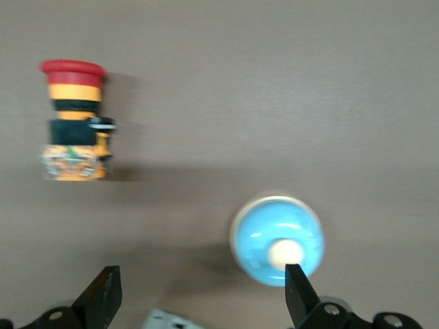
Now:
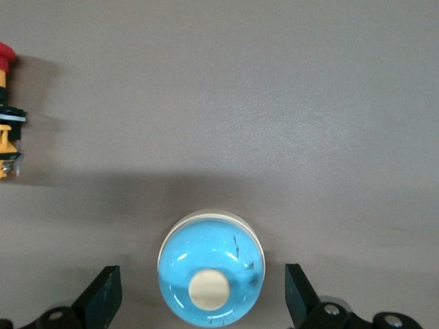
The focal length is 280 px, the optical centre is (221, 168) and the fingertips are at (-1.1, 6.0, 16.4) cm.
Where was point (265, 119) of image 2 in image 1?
[313, 114]
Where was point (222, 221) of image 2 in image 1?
[285, 201]
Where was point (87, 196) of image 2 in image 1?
[168, 188]
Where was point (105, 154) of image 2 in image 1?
[180, 152]
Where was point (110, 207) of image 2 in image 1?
[188, 195]
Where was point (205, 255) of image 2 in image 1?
[277, 229]
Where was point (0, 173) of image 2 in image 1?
[102, 173]
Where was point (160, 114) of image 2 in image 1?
[224, 115]
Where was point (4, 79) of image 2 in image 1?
[99, 94]
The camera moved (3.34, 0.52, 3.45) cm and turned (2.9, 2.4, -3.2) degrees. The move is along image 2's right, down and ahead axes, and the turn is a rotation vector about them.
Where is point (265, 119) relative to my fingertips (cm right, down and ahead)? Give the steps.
Match in image 1: (313, 114)
Lens distortion: small
Corrected for the turn = (313, 114) rotated by (-2.9, -2.4, 3.2) degrees = (302, 134)
Shift in x = 302 - 265 = 37 px
Pixels from centre = 302 - 221 = 81 px
Depth = (focal length * move right - pixels from centre * move ahead) / shift = (280 * 3.34 - 81 * 3.45) / 37 = (935.2 - 279.45) / 37 = 655.75 / 37 = 17.7 cm
Right of the camera = (x - centre x) * depth / focal length = (265 - 221) * 17.7 / 280 = 2.8 cm
Down from the camera = (y - centre y) * depth / focal length = (119 - 168) * 17.7 / 280 = -3.1 cm
From the fingertips = (right, down, depth) - fingertips = (2.8, -3.1, 17.7) - (-1.1, 6.0, 16.4) = (3.9, -9.1, 1.3) cm
Between the fingers? no
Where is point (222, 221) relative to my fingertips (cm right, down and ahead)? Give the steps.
Match in image 1: (285, 201)
Lens distortion: small
Corrected for the turn = (285, 201) rotated by (-2.9, -2.4, 3.2) degrees = (271, 218)
Shift in x = 271 - 222 = 49 px
Pixels from centre = 271 - 221 = 50 px
Depth = (focal length * move right - pixels from centre * move ahead) / shift = (280 * 3.34 - 50 * 3.45) / 49 = (935.2 - 172.5) / 49 = 762.7 / 49 = 15.6 cm
Right of the camera = (x - centre x) * depth / focal length = (222 - 221) * 15.6 / 280 = 0.1 cm
Down from the camera = (y - centre y) * depth / focal length = (221 - 168) * 15.6 / 280 = 3.0 cm
From the fingertips = (right, down, depth) - fingertips = (0.1, 3.0, 15.6) - (-1.1, 6.0, 16.4) = (1.2, -3.0, -0.8) cm
Between the fingers? no
